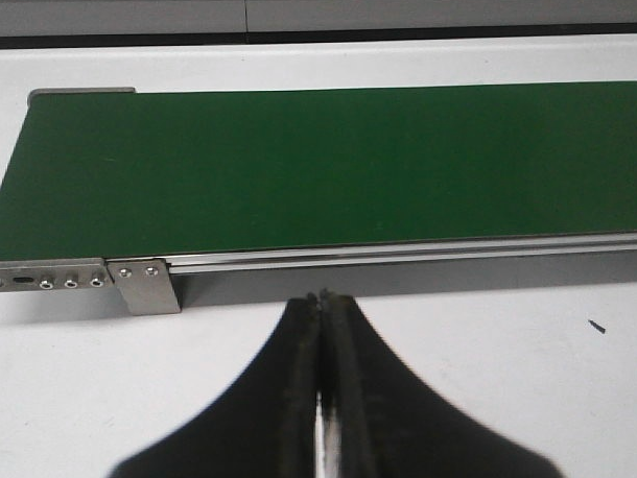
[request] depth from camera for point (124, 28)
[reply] Its depth is about 0.526m.
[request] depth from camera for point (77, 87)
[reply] Its depth is about 0.492m.
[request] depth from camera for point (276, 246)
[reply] Its depth is about 0.318m.
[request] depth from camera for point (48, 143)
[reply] Its depth is about 0.358m.
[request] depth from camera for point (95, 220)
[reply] Its depth is about 0.323m.
